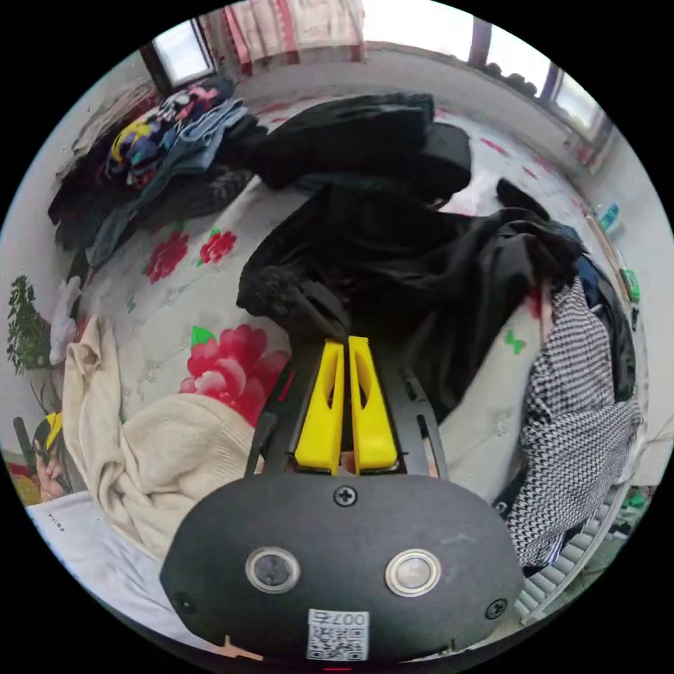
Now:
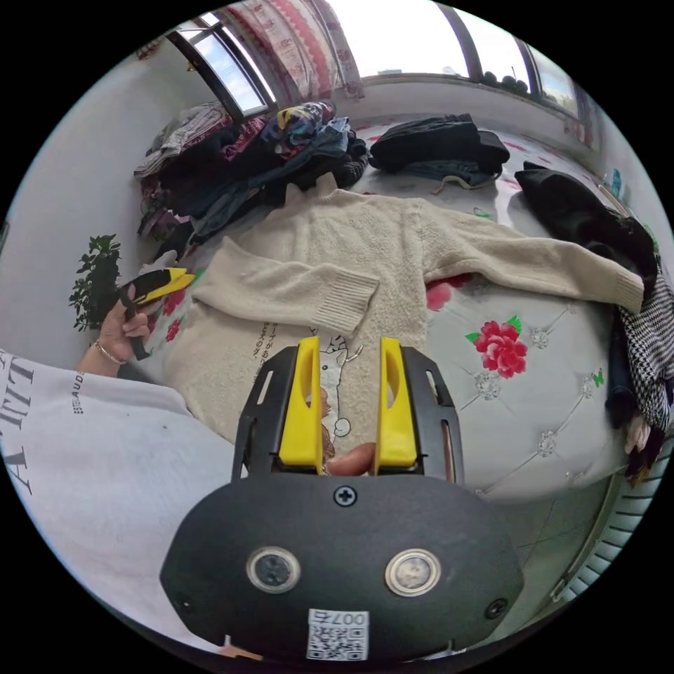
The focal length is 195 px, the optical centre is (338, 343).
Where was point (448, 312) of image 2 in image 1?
hidden
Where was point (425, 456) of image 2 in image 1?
on the gripper
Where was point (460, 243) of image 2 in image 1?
hidden
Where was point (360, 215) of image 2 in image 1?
[199, 297]
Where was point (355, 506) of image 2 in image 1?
on the gripper
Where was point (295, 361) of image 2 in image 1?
moved
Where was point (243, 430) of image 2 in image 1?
on the gripper
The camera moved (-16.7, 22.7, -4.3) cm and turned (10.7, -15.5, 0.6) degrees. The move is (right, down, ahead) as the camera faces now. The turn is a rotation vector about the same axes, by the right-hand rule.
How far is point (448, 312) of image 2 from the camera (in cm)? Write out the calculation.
In image 1: hidden, so can't triangulate
Estimated depth ~ 21.8 cm
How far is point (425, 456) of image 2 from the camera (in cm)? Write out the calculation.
In image 1: it moves with the camera, so can't triangulate
Estimated depth ~ 5.7 cm
